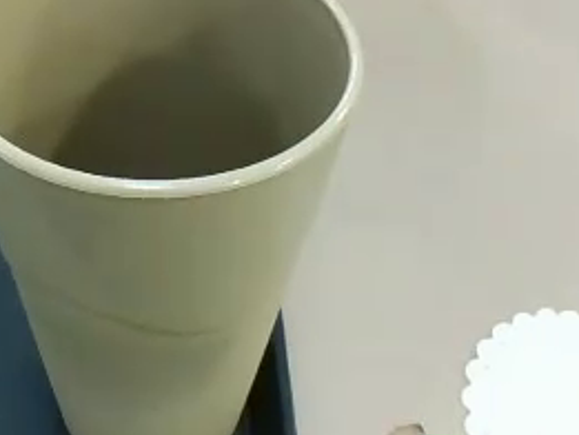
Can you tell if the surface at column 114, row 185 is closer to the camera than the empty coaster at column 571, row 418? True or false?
true
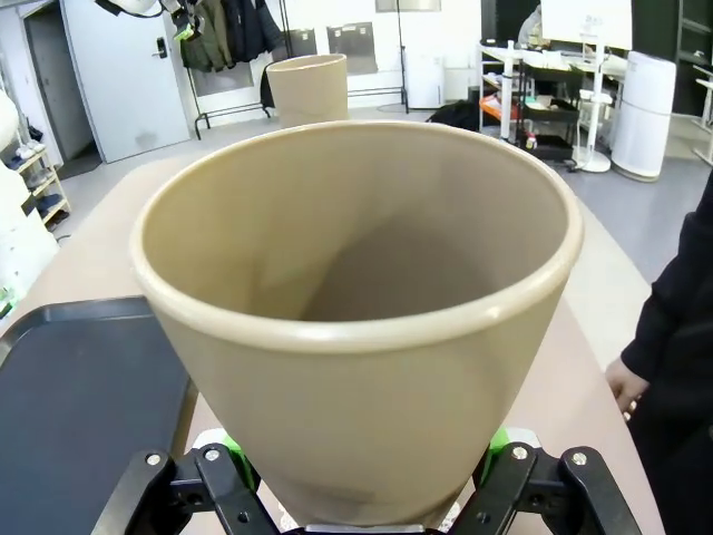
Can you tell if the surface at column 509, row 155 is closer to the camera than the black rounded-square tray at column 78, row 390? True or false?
true
